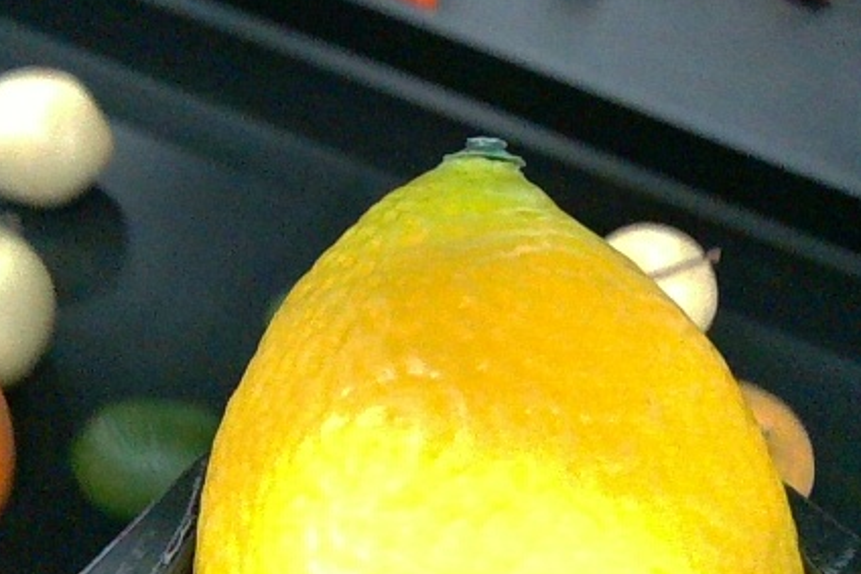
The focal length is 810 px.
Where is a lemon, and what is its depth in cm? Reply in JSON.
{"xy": [480, 566], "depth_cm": 6.0}
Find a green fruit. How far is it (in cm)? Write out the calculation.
Pixel: (139, 445)
Edges: (84, 496), (183, 402)
Apparent size = √((183 − 84)² + (496 − 402)²) = 137 px
Real size ≈ 6.1 cm
Depth = focal length × real size ÷ apparent size = 810 × 6.1 ÷ 137 = 36.1 cm
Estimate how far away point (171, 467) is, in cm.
36.9
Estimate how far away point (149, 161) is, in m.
0.556
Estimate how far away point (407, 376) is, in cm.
6.7
